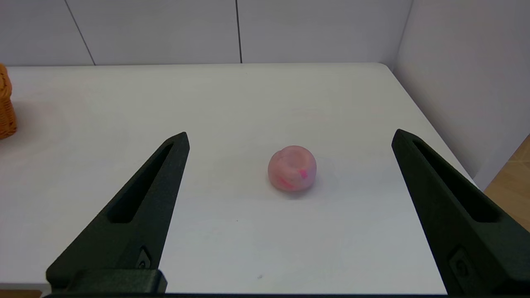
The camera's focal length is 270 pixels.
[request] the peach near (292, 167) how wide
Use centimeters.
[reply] about 6.4 cm
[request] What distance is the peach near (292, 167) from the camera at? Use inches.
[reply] about 13.3 in
